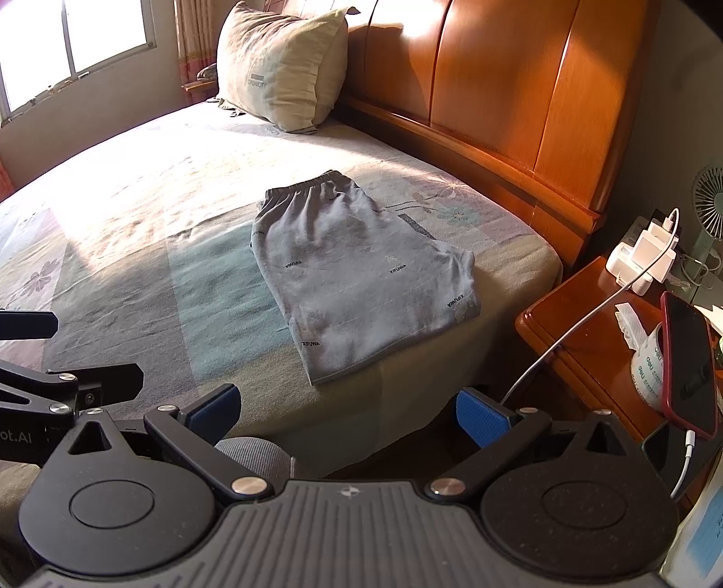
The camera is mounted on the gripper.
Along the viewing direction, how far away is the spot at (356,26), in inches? About 24.7 inches.
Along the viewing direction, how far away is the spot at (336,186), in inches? About 19.2 inches.
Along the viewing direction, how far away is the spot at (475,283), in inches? About 13.6 inches.
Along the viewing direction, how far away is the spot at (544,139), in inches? About 14.9 inches.
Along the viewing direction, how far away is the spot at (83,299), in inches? About 15.5 inches.
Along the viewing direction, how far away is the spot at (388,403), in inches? About 13.7 inches.
